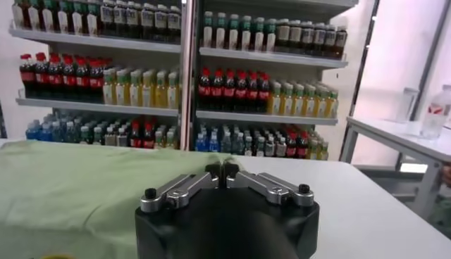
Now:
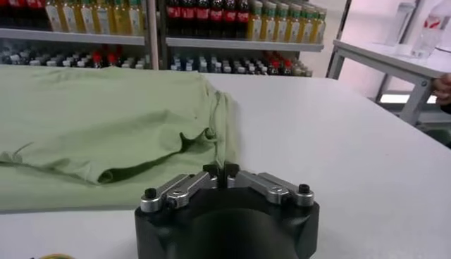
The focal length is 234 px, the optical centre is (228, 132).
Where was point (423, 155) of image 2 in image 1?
[427, 246]
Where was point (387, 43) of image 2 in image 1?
[397, 121]
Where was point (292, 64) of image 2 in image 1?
[309, 135]
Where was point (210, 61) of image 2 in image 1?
[233, 131]
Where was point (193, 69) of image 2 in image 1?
[217, 139]
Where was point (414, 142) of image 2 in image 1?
[419, 233]
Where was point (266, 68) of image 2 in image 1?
[284, 139]
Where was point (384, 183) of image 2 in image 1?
out of view
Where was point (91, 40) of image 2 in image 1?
[133, 111]
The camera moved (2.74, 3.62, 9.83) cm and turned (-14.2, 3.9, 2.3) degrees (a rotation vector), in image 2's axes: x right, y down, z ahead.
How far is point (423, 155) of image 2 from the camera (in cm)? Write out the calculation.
Same point in image 1: (427, 246)
Lens distortion: small
Corrected for the turn = (427, 246) rotated by (14.2, -3.9, -2.3) degrees = (390, 170)
Parallax in x = 390 − 423 = -33 px
Pixels from centre = 390 − 228 = 162 px
Depth = (focal length × move right − pixels from centre × move ahead) / parallax = (234 × 2.74 − 162 × 9.83) / (-33) = (641.16 − 1592.46) / (-33) = -951.3 / (-33) = 28.8 cm
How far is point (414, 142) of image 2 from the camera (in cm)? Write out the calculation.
Same point in image 1: (419, 233)
Lens distortion: small
Corrected for the turn = (419, 233) rotated by (14.2, -3.9, -2.3) degrees = (385, 160)
Parallax in x = 385 − 414 = -29 px
Pixels from centre = 385 − 228 = 157 px
Depth = (focal length × move right − pixels from centre × move ahead) / parallax = (234 × 2.74 − 157 × 9.83) / (-29) = (641.16 − 1543.31) / (-29) = -902.15 / (-29) = 31.1 cm
